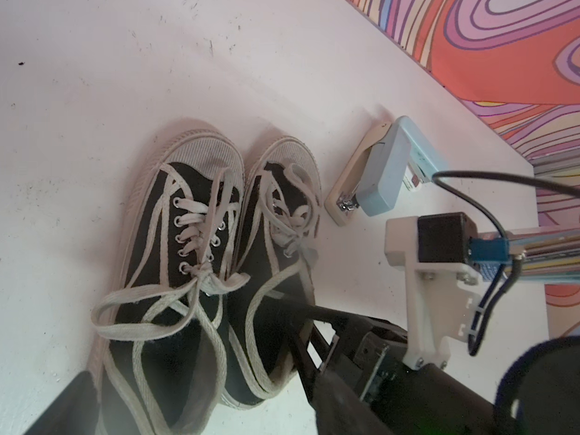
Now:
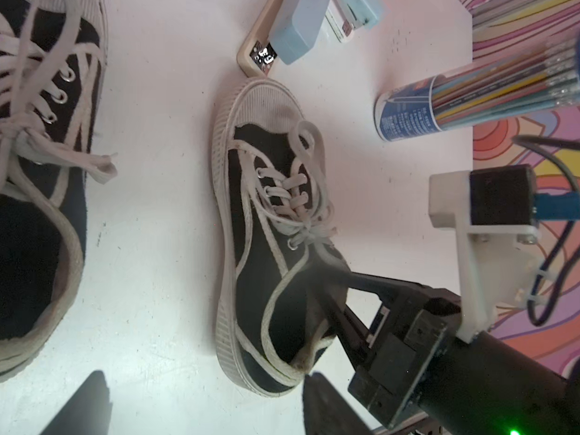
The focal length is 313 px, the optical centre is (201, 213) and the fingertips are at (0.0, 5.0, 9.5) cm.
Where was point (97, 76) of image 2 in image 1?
[237, 225]
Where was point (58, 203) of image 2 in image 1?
[217, 325]
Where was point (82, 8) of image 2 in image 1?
[234, 179]
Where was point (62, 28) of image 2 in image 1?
[221, 193]
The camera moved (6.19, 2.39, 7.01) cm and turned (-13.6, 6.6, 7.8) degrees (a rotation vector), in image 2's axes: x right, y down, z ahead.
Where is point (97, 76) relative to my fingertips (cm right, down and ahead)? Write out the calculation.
Same point in image 1: (237, 225)
Lens distortion: small
With the camera's turn undone = (237, 225) rotated by (13.6, -6.6, -7.8) degrees = (197, 148)
Parallax in x = 197 - 97 = 100 px
Pixels from centre = 197 - 201 = -4 px
Depth = (focal length · move right - pixels from centre · move ahead) / parallax = (313 · 6.19 - (-4) · 7.01) / 100 = (1937.47 - (-28.04)) / 100 = 1965.51 / 100 = 19.7 cm
Right of the camera ≈ -6.6 cm
Down from the camera ≈ -8.1 cm
From the fingertips = (right, down, depth) - fingertips = (-6.6, -8.1, 19.7) - (0.0, 5.0, 9.5) = (-6.6, -13.1, 10.2) cm
Between the fingers? no
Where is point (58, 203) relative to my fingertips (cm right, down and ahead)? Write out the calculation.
Same point in image 1: (217, 325)
Lens distortion: small
With the camera's turn undone = (217, 325) rotated by (13.6, -6.6, -7.8) degrees = (190, 246)
Parallax in x = 190 - 58 = 132 px
Pixels from centre = 190 - 201 = -11 px
Depth = (focal length · move right - pixels from centre · move ahead) / parallax = (313 · 6.19 - (-11) · 7.01) / 132 = (1937.47 - (-77.11)) / 132 = 2014.58 / 132 = 15.3 cm
Right of the camera = (x - centre x) · depth / focal length = (58 - 201) · 15.3 / 313 = -7.0 cm
Down from the camera = (y - centre y) · depth / focal length = (203 - 213) · 15.3 / 313 = -0.5 cm
From the fingertips = (right, down, depth) - fingertips = (-7.0, -0.5, 15.3) - (0.0, 5.0, 9.5) = (-7.0, -5.5, 5.8) cm
Between the fingers? no
